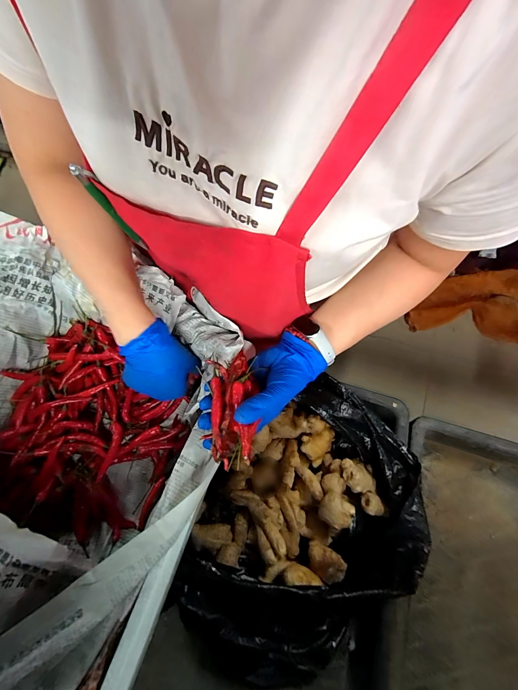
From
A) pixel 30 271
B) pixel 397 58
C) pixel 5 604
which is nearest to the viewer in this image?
pixel 397 58

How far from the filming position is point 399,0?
112 millimetres

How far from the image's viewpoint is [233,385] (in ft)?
0.976

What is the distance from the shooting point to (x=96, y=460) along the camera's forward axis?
386mm

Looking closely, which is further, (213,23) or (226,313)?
(226,313)

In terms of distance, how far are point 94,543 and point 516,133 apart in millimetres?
572

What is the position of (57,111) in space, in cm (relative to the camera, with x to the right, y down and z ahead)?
(-17.0, -19.7, 23.6)

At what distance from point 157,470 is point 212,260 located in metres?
0.320

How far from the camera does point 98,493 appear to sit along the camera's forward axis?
1.269 feet

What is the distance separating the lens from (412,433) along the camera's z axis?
1.730 ft

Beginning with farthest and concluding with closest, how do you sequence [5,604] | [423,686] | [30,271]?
[423,686] > [30,271] > [5,604]

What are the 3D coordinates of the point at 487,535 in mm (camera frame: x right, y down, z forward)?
(430, 358, 526)

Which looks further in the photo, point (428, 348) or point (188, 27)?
point (428, 348)

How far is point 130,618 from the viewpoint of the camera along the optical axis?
0.291 metres

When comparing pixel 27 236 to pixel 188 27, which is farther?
pixel 27 236

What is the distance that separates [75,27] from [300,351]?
291mm

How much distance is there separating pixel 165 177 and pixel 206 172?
0.134 feet

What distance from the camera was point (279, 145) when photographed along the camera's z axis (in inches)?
6.29

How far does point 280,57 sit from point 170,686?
78.5 centimetres

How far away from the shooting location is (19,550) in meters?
0.292

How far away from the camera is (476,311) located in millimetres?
1308

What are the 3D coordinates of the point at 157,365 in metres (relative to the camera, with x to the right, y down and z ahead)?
(-0.117, 0.024, 0.323)

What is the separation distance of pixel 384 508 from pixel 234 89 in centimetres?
56.1
